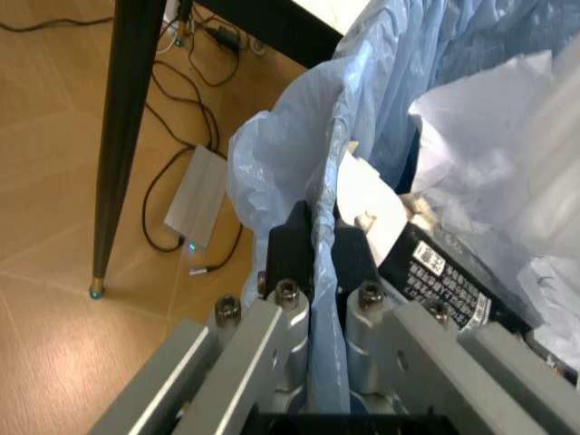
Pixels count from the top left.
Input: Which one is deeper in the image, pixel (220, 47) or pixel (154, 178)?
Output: pixel (220, 47)
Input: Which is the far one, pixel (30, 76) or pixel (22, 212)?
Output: pixel (30, 76)
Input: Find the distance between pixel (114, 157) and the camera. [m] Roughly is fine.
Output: 0.44
